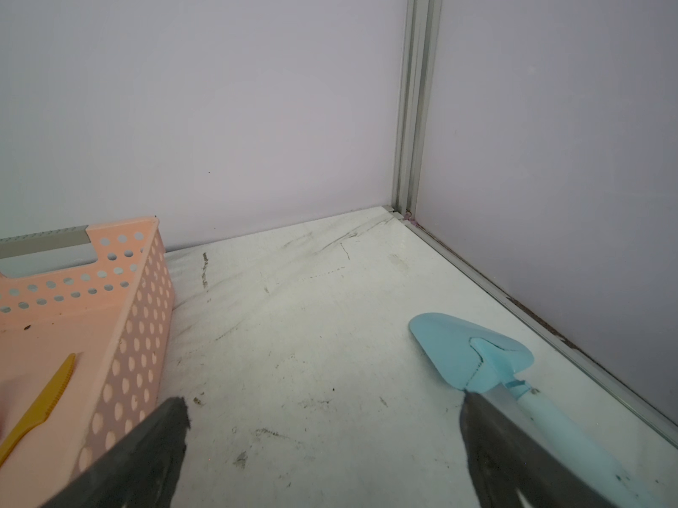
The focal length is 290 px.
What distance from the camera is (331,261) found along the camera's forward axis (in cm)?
34.9

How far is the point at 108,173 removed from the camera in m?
0.322

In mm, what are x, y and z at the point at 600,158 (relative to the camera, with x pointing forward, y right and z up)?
(253, 218, 76)

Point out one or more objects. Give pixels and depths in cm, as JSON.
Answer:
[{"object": "light-blue trowel", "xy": [467, 352], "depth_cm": 22.1}]

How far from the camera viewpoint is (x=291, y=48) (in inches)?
13.51

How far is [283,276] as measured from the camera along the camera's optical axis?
326 mm

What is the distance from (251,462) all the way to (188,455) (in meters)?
0.042

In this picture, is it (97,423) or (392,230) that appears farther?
(392,230)

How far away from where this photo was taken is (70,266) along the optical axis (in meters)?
0.255

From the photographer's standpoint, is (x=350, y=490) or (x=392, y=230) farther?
(x=392, y=230)

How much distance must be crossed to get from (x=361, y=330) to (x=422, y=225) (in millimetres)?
281

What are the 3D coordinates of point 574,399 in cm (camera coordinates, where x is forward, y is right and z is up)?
(21.5, 16.5, -9.5)

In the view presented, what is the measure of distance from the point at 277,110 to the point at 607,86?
1.072ft

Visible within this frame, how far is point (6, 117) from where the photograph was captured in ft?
0.869

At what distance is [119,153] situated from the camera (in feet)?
1.042

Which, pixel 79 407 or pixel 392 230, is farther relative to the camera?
pixel 392 230

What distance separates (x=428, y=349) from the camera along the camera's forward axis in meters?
0.234

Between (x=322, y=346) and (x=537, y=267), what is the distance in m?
0.249
